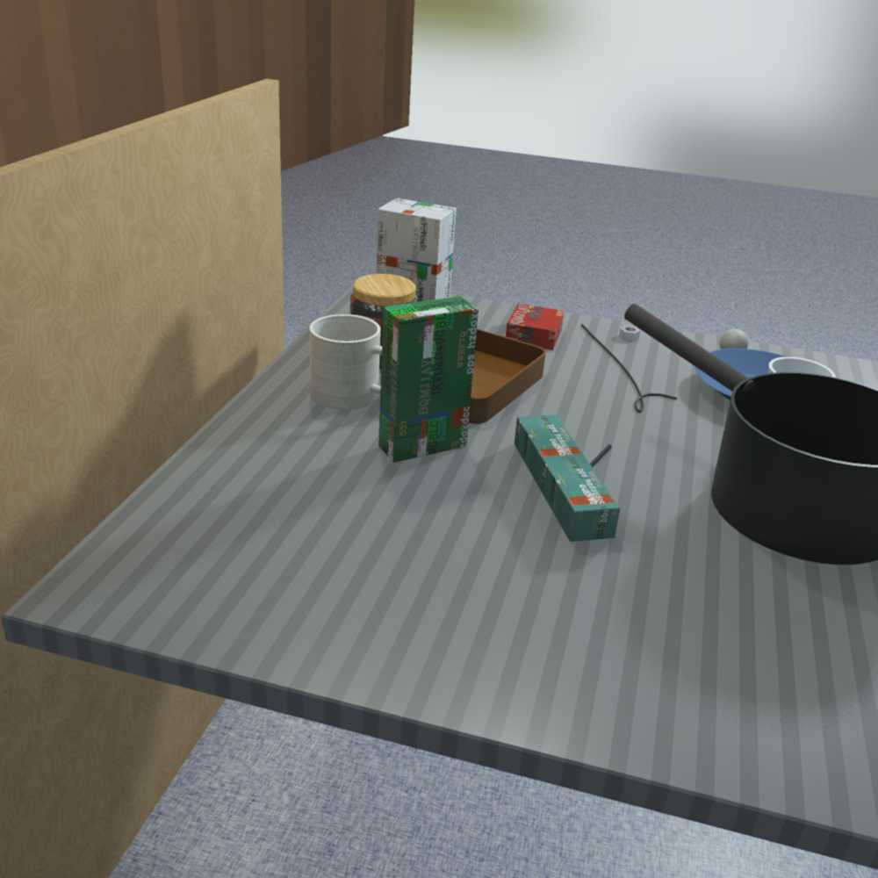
Q1. From the camera, how far is the box near (417,245)? (in feet) Just the number.
A1. 4.2

Q2. From the camera, how far is the ball near (734,340)? (in feet) Just the number.
A2. 4.3

Q3. From the camera, how far is the spot at pixel (813,634)? (in feet) Just the number.
A3. 2.7

